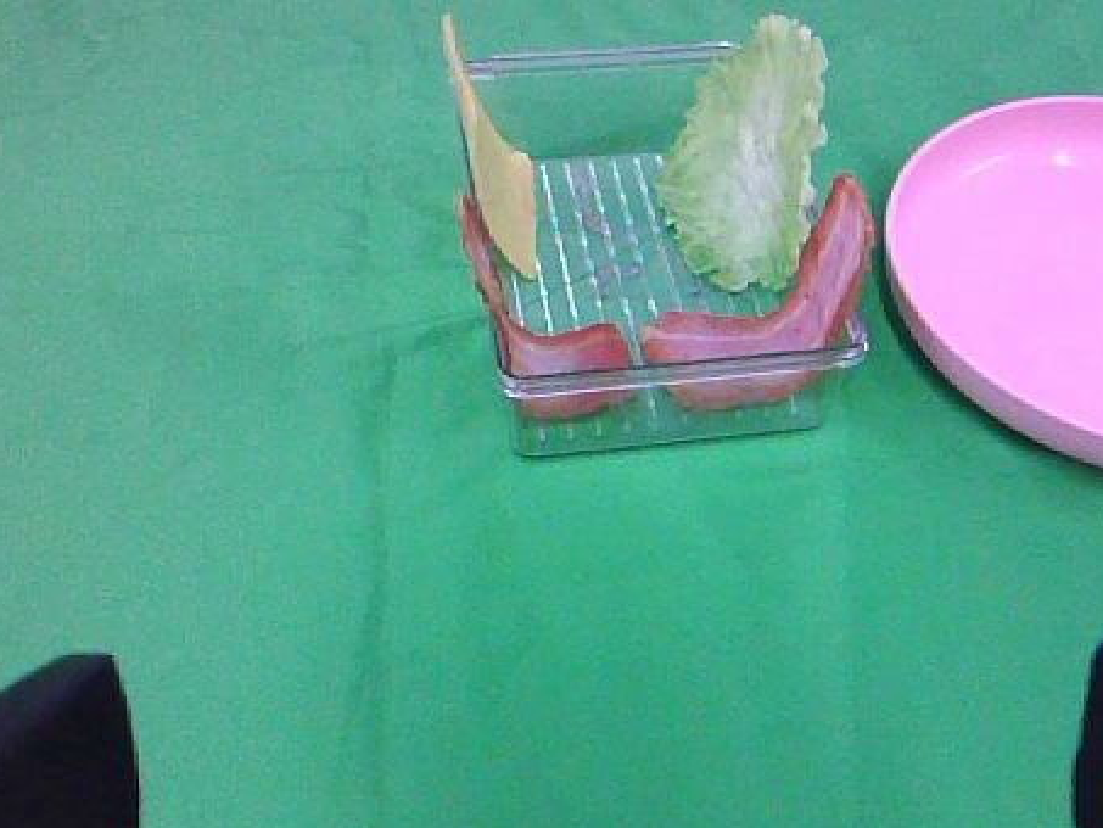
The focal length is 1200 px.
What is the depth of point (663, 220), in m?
0.535
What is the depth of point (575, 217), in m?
0.531
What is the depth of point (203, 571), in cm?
41.1
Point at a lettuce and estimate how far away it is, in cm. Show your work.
Position in the image: (736, 188)
Endpoints: (718, 287), (767, 16)
Span in the image = √((767 - 718)² + (287 - 16)²) = 275 px
Actual span ≈ 11.0 cm
Distance = focal length × actual span / span in the image = 1200 × 11.0 / 275 = 48.0 cm
